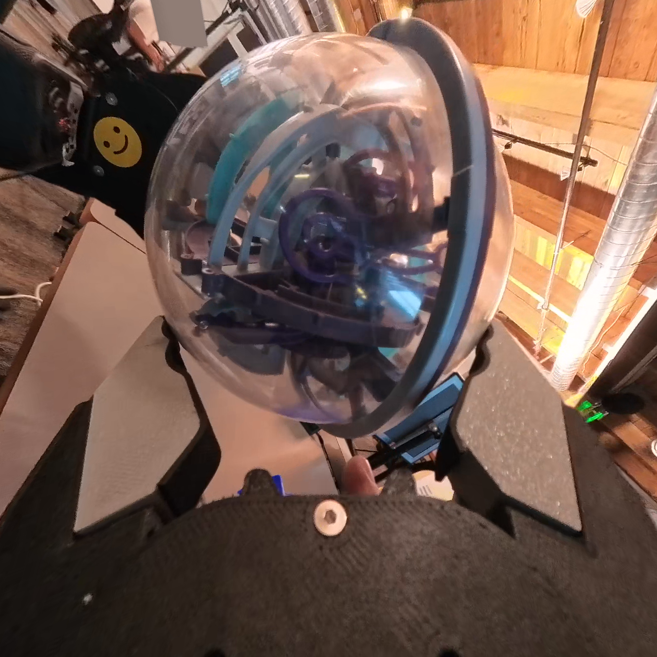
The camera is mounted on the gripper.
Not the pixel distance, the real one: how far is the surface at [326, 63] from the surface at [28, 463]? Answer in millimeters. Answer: About 347 millimeters apart.
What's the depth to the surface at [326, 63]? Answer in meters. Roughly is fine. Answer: About 0.08 meters from the camera.
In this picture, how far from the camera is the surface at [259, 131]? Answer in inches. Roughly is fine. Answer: Looks like 3 inches.
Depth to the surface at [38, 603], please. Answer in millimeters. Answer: That's 43 millimeters.
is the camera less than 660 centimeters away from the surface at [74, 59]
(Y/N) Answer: Y
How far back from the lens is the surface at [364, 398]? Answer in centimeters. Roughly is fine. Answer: About 9 centimeters.
